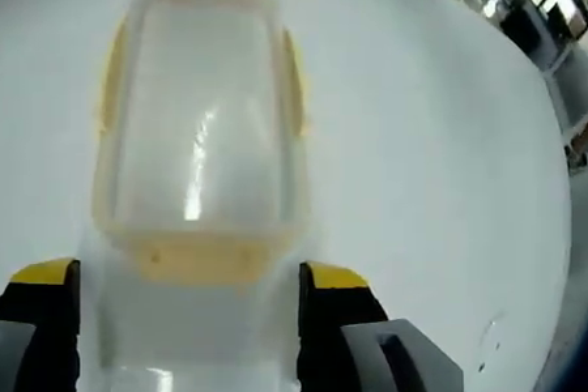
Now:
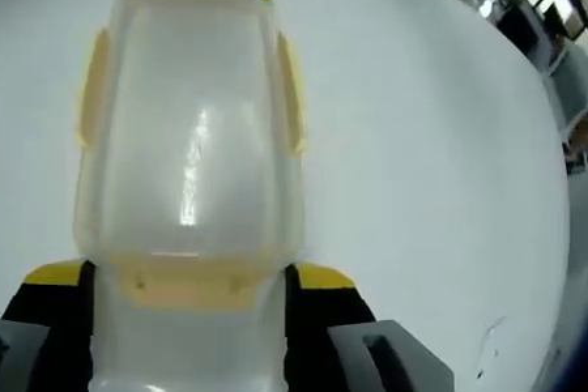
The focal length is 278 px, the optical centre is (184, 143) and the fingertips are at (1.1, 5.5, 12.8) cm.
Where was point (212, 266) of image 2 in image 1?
[222, 241]
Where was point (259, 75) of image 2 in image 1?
[264, 66]
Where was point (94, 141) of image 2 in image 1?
[113, 126]
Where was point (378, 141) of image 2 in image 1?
[378, 137]
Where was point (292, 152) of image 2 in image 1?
[296, 137]
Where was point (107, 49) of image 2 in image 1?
[125, 40]
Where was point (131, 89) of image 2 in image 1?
[146, 83]
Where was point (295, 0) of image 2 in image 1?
[299, 1]
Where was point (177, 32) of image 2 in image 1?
[188, 27]
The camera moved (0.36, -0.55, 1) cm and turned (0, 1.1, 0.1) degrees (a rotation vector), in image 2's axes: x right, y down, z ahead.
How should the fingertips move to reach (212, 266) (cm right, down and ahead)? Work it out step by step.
Match in image 1: (222, 241)
Lens distortion: too large to triangulate
Depth by eye ≈ 11.0 cm
Right of the camera ≈ 1.2 cm
Down from the camera ≈ 5.3 cm
Offset = (right, down, depth) − fingertips = (1.2, 5.3, 11.0) − (1.1, 5.5, 12.8) = (0.1, -0.2, -1.8) cm
Would the fingertips close on that exact spot? yes
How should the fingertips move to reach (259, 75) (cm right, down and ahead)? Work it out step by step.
Match in image 1: (264, 66)
Lens distortion: small
Without the rotation = (264, 66) rotated by (0, -1.1, -0.1) degrees = (258, 66)
Parallax in y = 66 − 75 = -9 px, too small to triangulate
Depth by eye ≈ 15.2 cm
Right of the camera ≈ 4.3 cm
Down from the camera ≈ -3.9 cm
Offset = (right, down, depth) − fingertips = (4.3, -3.9, 15.2) − (1.1, 5.5, 12.8) = (3.2, -9.4, 2.4) cm
Would the fingertips close on that exact spot? no
